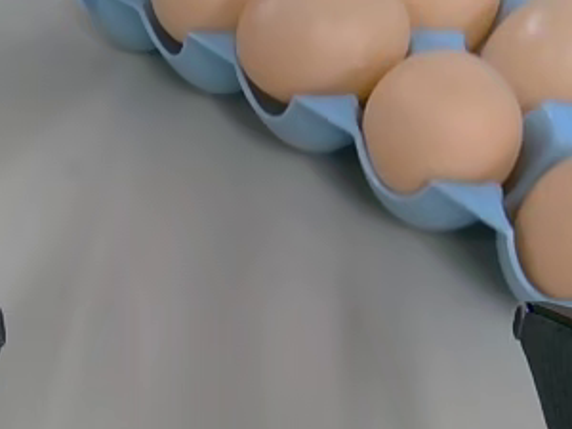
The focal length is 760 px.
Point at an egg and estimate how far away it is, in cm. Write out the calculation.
Location: (323, 31)
Opposite edges: (236, 35), (409, 27)
Size in the image = √((409 − 236)² + (35 − 27)²) = 173 px
True size ≈ 5.1 cm
Distance from the camera = focal length × true size ÷ size in the image = 760 × 5.1 ÷ 173 = 22.4 cm
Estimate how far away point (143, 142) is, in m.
0.256
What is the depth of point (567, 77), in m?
0.221
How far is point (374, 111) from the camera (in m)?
0.204
